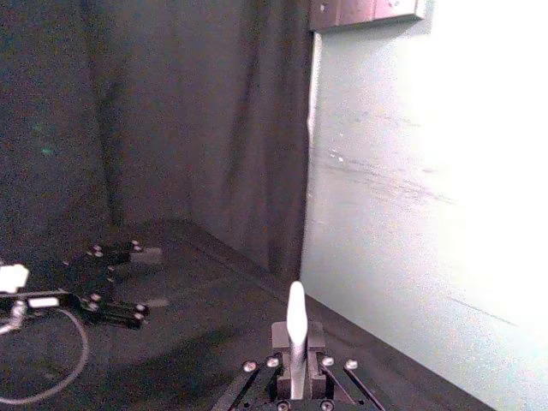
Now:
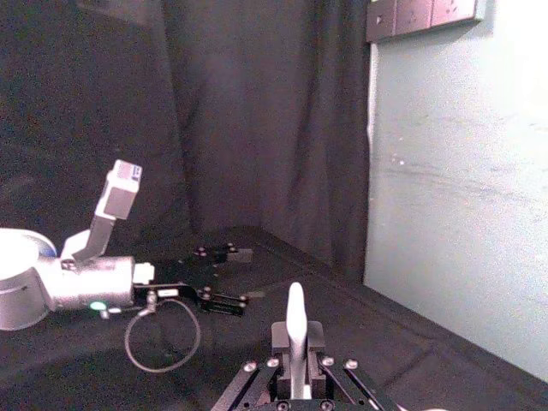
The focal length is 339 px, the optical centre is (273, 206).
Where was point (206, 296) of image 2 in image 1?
[92, 306]
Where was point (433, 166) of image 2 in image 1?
[371, 164]
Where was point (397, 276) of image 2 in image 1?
[332, 276]
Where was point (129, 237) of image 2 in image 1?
[29, 230]
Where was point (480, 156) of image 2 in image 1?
[415, 156]
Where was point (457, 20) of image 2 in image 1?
[399, 16]
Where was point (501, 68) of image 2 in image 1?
[438, 68]
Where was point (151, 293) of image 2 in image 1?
[18, 303]
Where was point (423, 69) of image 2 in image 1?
[364, 64]
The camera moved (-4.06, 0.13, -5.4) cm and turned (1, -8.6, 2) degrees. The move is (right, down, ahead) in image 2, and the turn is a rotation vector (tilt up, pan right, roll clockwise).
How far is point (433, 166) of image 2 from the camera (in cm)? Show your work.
Match in image 1: (371, 164)
Lens distortion: small
Corrected for the turn = (371, 164) rotated by (-1, 8.6, -2) degrees = (427, 163)
Disparity in x = 427 - 433 = -6 px, too small to triangulate
Depth ≈ 77.4 cm
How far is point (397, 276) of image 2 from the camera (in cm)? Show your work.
Match in image 1: (332, 276)
Lens distortion: small
Corrected for the turn = (332, 276) rotated by (-1, 8.6, -2) degrees = (389, 282)
Disparity in x = 389 - 397 = -8 px, too small to triangulate
Depth ≈ 90.8 cm
